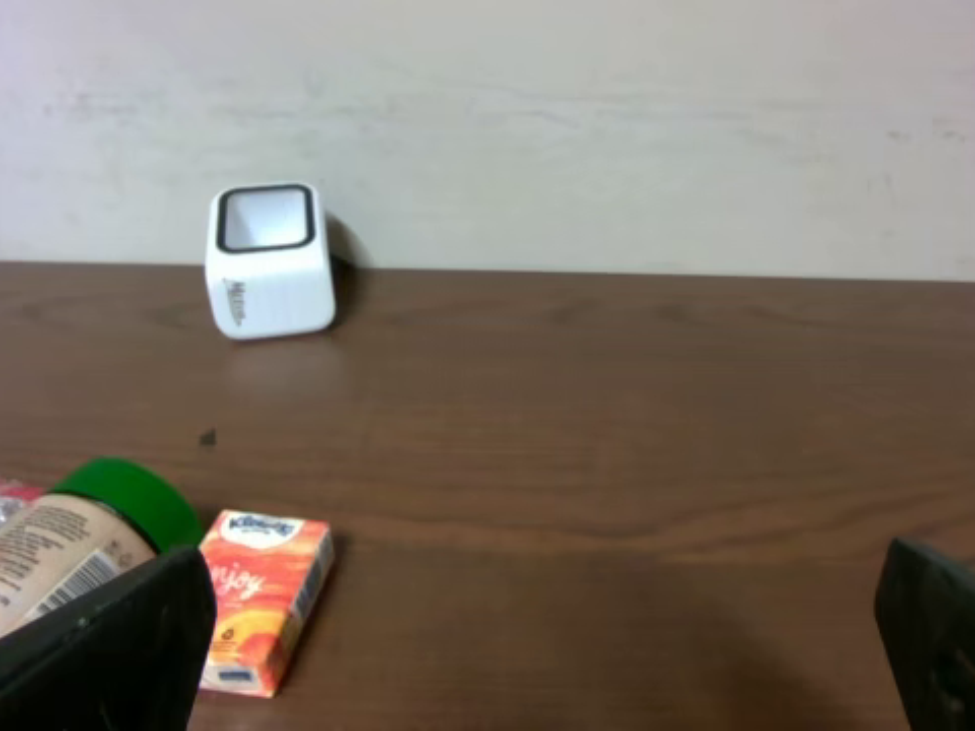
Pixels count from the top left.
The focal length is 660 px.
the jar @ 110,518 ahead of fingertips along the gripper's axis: 5 in
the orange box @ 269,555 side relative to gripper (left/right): left
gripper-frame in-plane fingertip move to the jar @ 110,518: 7 in left / 4 in down
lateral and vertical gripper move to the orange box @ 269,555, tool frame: 5 in left / 5 in down
